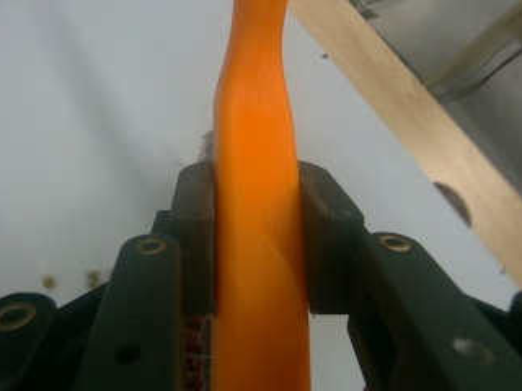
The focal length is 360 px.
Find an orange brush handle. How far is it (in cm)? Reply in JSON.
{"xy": [260, 349], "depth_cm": 8.1}
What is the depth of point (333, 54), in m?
0.299
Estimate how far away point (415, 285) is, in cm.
6.2
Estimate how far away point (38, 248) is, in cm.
16.8
